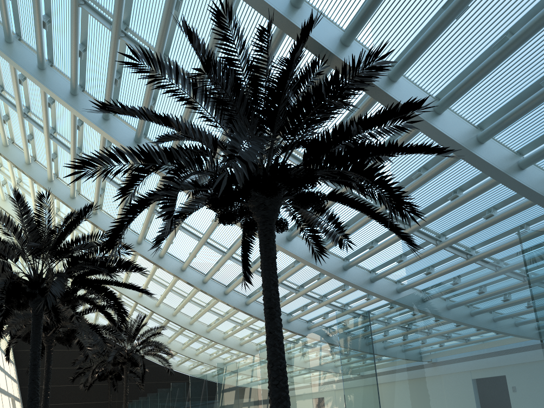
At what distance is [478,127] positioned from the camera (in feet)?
28.7

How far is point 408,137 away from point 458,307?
4.79 m

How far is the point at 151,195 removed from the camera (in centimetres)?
686

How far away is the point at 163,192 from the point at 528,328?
381 centimetres

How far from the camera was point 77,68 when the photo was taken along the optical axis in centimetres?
1193

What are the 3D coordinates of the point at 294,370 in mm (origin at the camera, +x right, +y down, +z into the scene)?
(397, 2944, 8056)

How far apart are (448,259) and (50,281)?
9677 millimetres

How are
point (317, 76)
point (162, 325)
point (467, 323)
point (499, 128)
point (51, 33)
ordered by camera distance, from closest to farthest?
1. point (467, 323)
2. point (499, 128)
3. point (317, 76)
4. point (51, 33)
5. point (162, 325)

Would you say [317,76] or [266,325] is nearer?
[266,325]

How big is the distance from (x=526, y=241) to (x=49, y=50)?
40.5 ft

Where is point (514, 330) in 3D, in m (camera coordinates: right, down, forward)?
(2.18, 1.13, 4.12)

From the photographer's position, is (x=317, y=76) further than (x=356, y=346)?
Yes

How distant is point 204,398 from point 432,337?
9.66m

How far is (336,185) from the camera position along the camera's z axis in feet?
36.2

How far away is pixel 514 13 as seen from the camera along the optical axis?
23.4 feet

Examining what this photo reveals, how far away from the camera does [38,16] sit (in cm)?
1125

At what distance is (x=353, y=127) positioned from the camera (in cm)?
689

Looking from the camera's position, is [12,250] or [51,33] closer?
[12,250]

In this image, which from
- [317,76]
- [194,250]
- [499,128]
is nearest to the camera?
[499,128]

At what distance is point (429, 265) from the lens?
42.8ft

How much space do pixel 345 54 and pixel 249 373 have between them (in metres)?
6.61

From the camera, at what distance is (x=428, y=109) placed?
327 inches

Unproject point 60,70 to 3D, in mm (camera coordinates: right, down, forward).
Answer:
(-5428, -3344, 12954)
